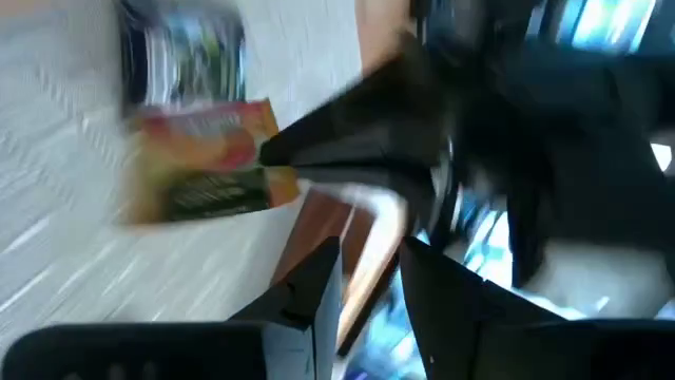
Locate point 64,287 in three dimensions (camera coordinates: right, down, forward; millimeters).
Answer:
(-132, 45, 161)

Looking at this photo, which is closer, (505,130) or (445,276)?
(445,276)

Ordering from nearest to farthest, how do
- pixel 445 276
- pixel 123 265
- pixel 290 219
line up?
pixel 445 276, pixel 123 265, pixel 290 219

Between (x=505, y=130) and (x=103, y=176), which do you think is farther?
(x=103, y=176)

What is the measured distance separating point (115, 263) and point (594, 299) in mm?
213

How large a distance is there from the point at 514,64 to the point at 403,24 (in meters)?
0.32

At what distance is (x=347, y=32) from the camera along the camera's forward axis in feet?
0.99

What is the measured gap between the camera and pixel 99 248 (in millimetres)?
170

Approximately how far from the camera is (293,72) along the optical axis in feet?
0.84

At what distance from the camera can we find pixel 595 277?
4.08 inches

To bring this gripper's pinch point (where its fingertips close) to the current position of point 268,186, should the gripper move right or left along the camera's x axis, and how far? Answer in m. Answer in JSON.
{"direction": "left", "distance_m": 0.041}

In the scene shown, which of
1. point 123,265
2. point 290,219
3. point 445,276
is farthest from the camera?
point 290,219

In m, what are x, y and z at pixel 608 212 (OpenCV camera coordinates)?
(0.080, 0.006, 0.103)

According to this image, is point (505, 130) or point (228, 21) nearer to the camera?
point (505, 130)

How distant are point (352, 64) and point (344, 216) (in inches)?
5.69

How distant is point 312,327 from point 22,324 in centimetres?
16.9

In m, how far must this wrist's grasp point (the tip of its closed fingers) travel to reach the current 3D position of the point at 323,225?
0.21

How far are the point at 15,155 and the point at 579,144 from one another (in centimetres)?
20.8

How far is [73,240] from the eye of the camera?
0.16 m

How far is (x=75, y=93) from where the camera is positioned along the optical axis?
0.14 metres

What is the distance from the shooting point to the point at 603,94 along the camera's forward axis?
0.393 ft

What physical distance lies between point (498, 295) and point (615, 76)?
0.353ft

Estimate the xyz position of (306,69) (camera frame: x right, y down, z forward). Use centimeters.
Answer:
(-2.9, -9.6, 26.8)

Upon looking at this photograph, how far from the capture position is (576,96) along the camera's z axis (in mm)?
119

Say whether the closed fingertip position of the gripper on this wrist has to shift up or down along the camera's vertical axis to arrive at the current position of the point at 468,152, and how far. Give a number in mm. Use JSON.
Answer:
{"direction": "up", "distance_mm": 34}

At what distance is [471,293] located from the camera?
6.7 cm

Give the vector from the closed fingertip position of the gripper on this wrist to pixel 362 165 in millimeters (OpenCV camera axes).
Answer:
(-3, -30, 34)
